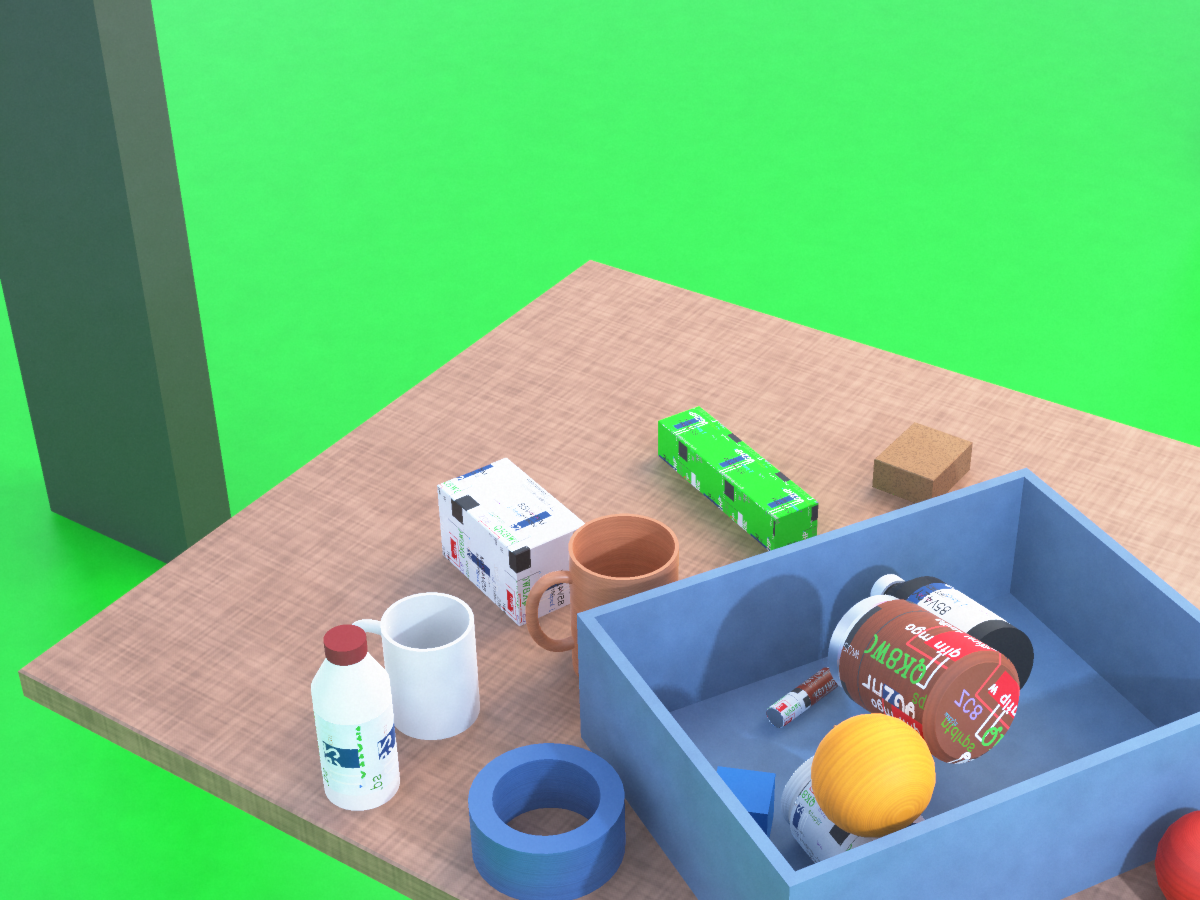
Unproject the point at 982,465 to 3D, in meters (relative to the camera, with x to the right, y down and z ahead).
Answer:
(0.348, 0.014, 1.771)

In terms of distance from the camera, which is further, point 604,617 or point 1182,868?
point 604,617

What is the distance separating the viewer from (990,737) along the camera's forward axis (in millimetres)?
1296

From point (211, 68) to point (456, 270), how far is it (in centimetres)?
120.1

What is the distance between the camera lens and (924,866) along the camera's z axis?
124.3 centimetres

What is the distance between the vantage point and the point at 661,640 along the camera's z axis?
57.24 inches

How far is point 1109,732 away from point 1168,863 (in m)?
0.18

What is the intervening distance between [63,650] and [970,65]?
3401mm

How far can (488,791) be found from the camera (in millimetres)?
1366

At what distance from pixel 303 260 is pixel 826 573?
247.5cm

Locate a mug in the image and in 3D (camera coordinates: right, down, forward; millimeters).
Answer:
(430, 675), at (-126, 168, 1445)

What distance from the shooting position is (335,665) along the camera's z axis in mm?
1364

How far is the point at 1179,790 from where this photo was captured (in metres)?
1.33

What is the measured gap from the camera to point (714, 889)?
130.8cm

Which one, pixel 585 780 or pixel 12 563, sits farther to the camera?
pixel 12 563

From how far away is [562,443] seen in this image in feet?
5.95

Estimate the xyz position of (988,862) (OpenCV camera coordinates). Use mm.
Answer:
(254, 270, 1273)

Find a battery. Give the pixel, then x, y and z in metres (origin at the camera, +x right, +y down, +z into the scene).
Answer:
(801, 698), at (0.154, 0.189, 1.483)

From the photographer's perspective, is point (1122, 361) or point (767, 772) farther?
point (1122, 361)
